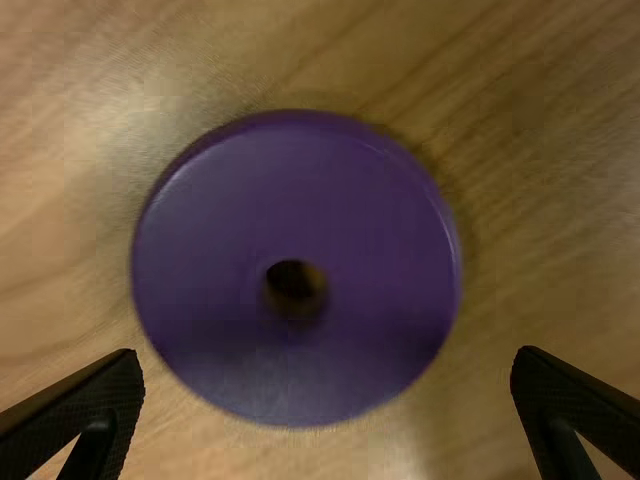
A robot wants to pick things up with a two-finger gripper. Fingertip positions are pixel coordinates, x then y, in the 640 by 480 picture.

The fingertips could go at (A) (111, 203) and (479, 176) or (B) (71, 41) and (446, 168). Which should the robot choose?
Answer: A

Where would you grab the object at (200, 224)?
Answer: [[120, 232], [470, 302]]

